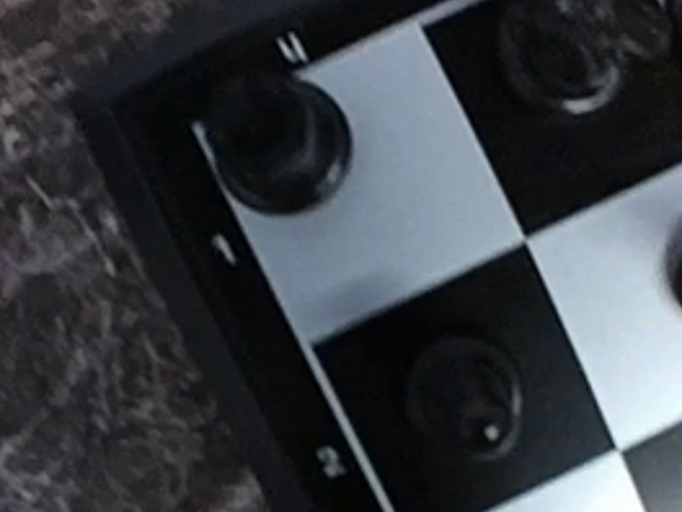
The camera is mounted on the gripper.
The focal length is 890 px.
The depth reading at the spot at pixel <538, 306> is 115 mm.
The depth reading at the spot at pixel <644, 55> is 114 mm.
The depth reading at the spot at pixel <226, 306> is 117 mm.
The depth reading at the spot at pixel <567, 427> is 116 mm.
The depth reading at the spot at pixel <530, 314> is 116 mm.
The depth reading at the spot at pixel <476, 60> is 115 mm.
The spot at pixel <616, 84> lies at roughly 110 mm from the camera.
